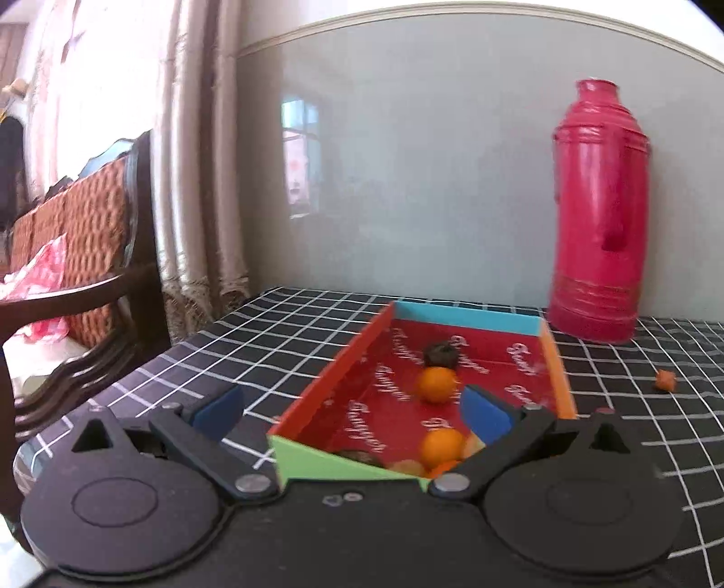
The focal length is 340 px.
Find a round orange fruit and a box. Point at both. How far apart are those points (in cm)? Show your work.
Round orange fruit: at (435, 386), depth ≈ 27.0 cm
Box: at (360, 403), depth ≈ 28.1 cm
Difference across the image ≈ 6.4 cm
Depth difference = 28.1 − 27.0 = 1.1 cm
Total distance = √(difference across the image² + depth difference²) = √(6.4² + 1.1²) = 6.5 cm
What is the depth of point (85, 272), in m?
0.667
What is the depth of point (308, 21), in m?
0.507
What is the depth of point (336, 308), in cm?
52.4
